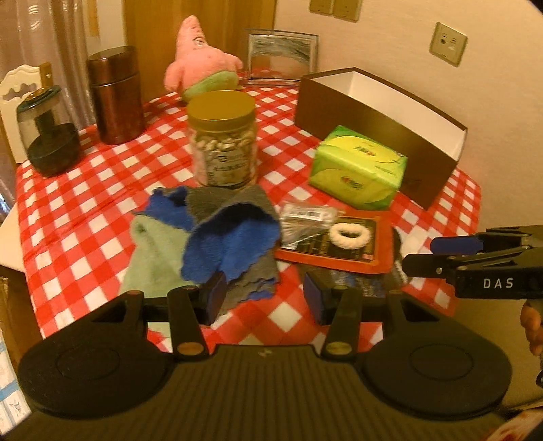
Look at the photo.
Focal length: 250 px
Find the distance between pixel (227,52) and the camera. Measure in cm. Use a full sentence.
Pixel (227,52) has a depth from the camera of 65.9 cm.
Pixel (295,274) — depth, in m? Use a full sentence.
Along the camera's viewing axis, pixel (295,274) is 0.305 m out.
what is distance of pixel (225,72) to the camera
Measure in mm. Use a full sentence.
From the viewpoint of this photo, pixel (225,72) is 528 mm away.
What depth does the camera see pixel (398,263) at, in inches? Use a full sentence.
The range from the camera to pixel (398,263) is 11.8 in.
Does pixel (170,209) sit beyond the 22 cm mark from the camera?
yes
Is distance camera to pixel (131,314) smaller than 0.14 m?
yes
